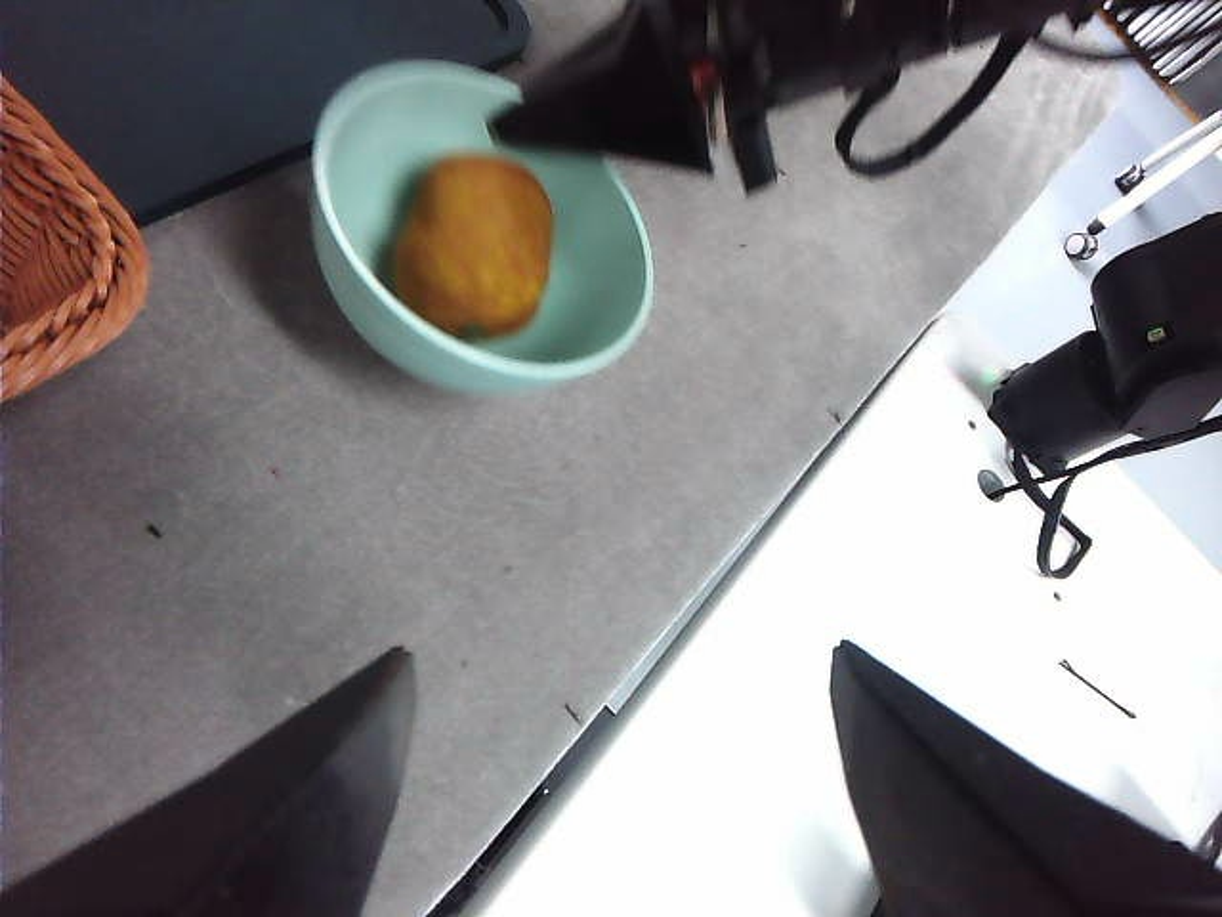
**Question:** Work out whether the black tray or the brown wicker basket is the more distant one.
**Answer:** The black tray.

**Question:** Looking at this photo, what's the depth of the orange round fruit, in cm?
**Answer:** 32.4 centimeters.

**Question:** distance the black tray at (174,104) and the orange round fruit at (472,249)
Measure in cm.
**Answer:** 13.7 centimeters.

